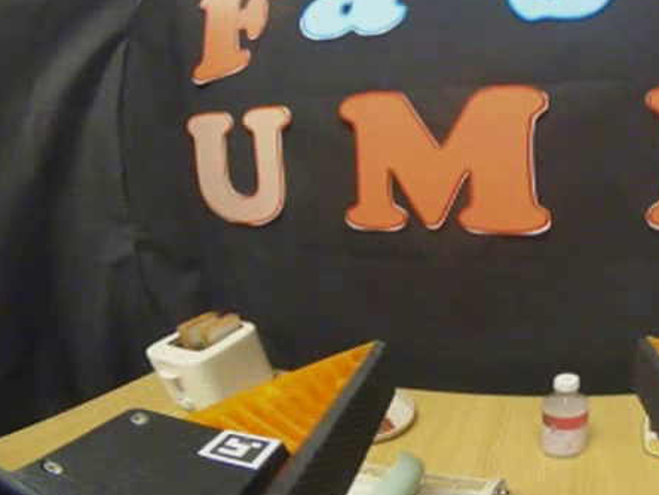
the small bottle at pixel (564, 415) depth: 49.6 cm
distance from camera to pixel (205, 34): 93.3 cm
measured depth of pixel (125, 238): 114.2 cm
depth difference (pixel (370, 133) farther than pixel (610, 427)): 20.0 cm
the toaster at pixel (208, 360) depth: 75.0 cm
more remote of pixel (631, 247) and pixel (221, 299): pixel (221, 299)
